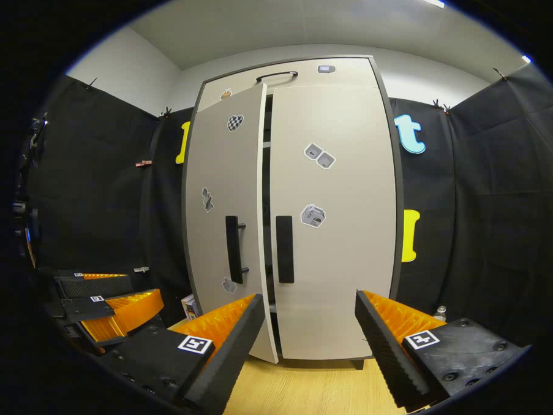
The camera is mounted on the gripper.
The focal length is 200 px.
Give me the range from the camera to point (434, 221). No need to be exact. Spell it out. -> Eight hundred thirty-eight millimetres.
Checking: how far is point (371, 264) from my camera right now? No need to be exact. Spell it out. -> Three hundred fifty-five millimetres.
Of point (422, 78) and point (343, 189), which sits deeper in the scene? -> Point (422, 78).
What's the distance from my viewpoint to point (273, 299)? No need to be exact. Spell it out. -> Four hundred eleven millimetres.
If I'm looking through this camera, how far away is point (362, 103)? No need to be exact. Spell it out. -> Three hundred sixty millimetres.
